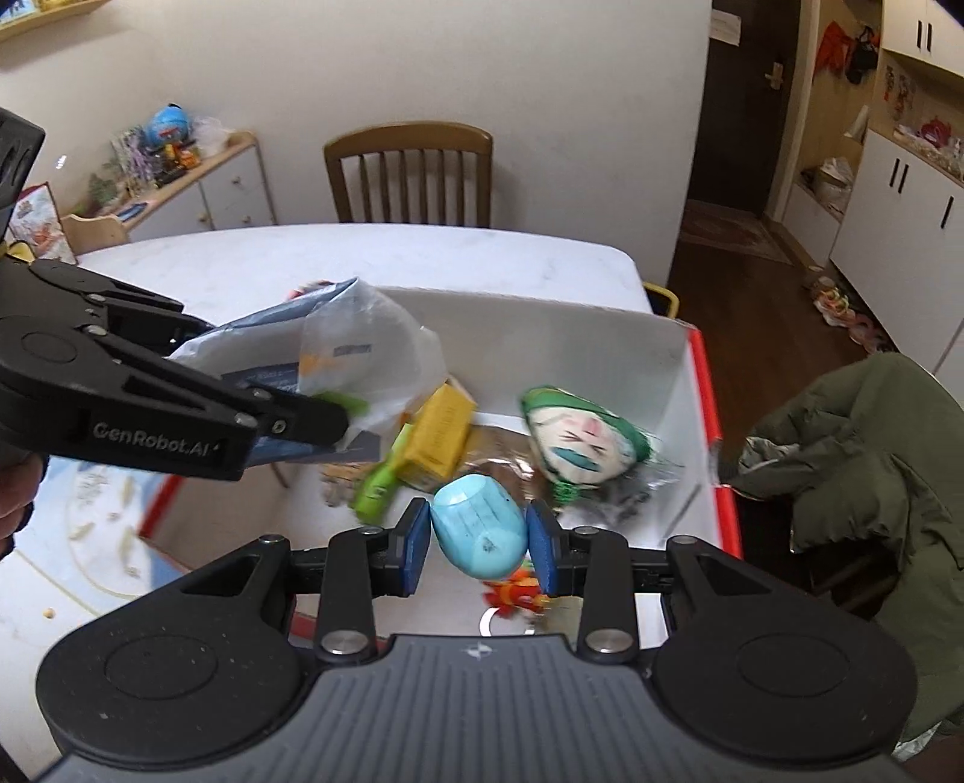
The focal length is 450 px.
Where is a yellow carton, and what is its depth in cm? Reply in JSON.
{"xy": [440, 437], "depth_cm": 30.1}
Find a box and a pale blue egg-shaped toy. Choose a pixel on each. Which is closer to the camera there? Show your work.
Box: at (681, 386), depth ~ 28.0 cm
Pale blue egg-shaped toy: at (479, 530), depth ~ 13.2 cm
Compare the depths: 13.2 < 28.0
Closer: pale blue egg-shaped toy
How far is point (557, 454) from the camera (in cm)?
24.1
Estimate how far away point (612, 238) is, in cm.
124.5
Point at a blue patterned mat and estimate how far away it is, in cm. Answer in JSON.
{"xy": [103, 530], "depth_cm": 27.9}
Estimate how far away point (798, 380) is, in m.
1.431
